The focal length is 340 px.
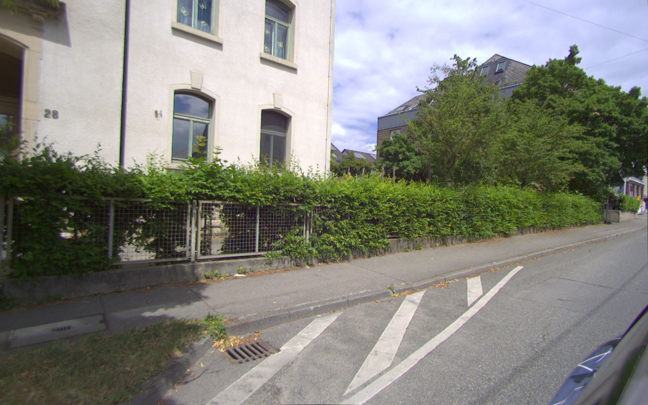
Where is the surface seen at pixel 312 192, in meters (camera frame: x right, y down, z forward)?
(-0.16, -0.14, 7.35)

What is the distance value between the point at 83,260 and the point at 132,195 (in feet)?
3.46

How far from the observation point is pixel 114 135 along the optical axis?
8.10m

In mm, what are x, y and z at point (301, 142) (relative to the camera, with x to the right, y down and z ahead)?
(-646, -1920, 12018)

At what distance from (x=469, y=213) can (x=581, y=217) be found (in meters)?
11.2

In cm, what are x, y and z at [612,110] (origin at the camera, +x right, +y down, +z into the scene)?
(1828, -528, 2095)

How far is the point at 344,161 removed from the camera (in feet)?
117

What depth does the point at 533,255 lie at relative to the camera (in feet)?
28.8

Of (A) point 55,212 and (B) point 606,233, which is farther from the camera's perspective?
(B) point 606,233

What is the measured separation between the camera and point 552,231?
1417 cm

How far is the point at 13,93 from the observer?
7.73 metres

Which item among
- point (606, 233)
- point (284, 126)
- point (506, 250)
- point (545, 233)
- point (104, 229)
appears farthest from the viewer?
point (606, 233)

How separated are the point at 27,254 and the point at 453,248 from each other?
8881 mm

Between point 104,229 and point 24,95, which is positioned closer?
point 104,229

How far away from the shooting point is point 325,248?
277 inches

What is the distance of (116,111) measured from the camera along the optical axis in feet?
26.7

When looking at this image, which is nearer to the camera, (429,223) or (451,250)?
(451,250)

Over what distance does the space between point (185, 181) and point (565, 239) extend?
12500mm

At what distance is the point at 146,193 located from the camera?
5.13 meters

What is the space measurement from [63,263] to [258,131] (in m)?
7.28

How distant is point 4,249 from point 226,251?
319 cm

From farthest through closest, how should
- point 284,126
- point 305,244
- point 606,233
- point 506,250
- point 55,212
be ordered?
point 606,233 → point 284,126 → point 506,250 → point 305,244 → point 55,212

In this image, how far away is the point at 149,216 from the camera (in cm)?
533
